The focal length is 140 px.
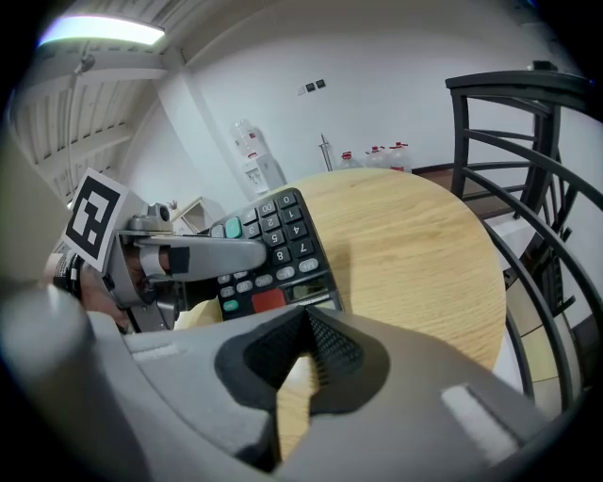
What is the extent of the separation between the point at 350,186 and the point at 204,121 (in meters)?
2.000

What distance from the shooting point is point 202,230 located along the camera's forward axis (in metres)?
2.589

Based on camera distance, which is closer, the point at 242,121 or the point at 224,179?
the point at 242,121

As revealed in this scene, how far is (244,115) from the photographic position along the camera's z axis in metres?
1.272

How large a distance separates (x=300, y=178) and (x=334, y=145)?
22.87 inches

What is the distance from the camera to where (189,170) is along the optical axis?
68.61 inches

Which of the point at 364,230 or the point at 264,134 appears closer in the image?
the point at 364,230

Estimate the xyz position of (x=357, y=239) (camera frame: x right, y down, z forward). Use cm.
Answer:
(7.0, 0.2, 18.2)

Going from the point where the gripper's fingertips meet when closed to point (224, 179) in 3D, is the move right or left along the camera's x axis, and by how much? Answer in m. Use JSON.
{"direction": "left", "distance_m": 1.056}

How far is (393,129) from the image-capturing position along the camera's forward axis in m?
1.231

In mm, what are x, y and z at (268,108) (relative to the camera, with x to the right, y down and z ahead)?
(-412, -1451, 1229)

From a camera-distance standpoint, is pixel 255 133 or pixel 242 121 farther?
pixel 255 133

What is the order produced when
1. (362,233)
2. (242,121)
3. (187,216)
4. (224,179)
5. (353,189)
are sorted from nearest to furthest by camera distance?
(362,233) < (353,189) < (242,121) < (224,179) < (187,216)

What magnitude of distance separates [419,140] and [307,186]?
192.2 centimetres

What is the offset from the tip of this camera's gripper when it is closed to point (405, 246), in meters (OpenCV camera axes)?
(0.125, -0.044, 0.039)

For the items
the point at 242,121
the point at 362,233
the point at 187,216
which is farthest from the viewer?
the point at 187,216

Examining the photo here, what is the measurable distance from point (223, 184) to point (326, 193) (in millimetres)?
1902

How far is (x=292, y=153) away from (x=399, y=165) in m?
1.264

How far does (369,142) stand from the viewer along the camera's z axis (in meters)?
1.383

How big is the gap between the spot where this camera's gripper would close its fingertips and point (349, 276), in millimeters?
69

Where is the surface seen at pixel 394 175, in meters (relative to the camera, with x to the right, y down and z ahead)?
(0.213, -0.150, 0.290)

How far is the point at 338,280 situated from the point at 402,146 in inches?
72.76

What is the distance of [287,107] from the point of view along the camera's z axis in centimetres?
122.1

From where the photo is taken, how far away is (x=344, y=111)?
1.203 metres

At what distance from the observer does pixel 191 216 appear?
2370 mm

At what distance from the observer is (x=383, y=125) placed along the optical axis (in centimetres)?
122.7
